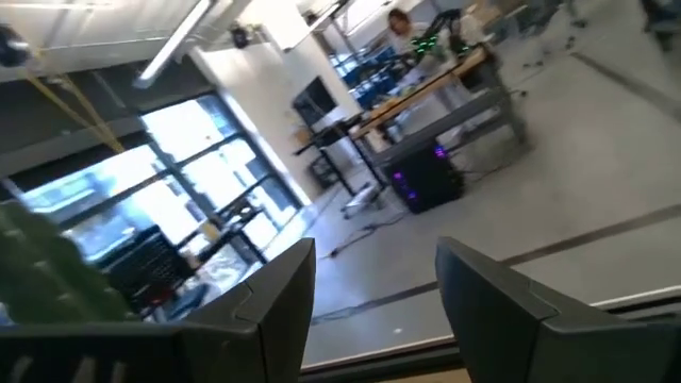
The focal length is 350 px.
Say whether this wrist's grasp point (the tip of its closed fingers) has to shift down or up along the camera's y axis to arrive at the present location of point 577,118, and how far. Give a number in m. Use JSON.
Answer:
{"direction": "up", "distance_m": 0.572}

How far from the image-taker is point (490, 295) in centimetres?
7.3

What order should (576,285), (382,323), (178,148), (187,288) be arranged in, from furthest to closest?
(178,148) → (187,288) → (382,323) → (576,285)

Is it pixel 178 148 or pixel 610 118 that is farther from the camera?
pixel 178 148

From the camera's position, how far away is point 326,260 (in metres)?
3.248

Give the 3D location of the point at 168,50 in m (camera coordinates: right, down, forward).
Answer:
(-1.488, -1.190, 2.870)

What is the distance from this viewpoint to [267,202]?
506.8cm

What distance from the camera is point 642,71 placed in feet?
8.403

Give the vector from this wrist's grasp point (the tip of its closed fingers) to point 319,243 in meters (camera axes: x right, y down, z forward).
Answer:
(-0.301, 0.532, 3.676)

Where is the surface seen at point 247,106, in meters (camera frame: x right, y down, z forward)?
(-1.452, -1.259, 5.066)

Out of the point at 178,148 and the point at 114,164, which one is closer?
the point at 114,164

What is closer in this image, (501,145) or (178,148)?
(501,145)

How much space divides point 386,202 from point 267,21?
3318 mm

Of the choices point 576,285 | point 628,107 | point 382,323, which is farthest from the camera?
point 628,107

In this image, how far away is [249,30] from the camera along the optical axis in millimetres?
5105

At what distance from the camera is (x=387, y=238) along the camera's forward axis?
2.818 m

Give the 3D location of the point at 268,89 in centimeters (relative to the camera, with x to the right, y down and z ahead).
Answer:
(-119.8, -158.6, 532.8)

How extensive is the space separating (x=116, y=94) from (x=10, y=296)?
14.661ft

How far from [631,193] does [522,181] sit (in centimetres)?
71.6

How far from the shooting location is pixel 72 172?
10.970 ft

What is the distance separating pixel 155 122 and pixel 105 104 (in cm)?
56.1

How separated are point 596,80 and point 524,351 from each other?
3690mm

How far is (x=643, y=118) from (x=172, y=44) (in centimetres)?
339.9

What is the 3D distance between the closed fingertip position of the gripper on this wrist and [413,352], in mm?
297

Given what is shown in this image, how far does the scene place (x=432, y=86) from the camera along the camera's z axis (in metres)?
2.770

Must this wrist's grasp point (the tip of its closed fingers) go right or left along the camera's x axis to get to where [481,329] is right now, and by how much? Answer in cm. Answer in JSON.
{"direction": "right", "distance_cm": 2.0}

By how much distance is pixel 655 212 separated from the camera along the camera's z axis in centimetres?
145.7
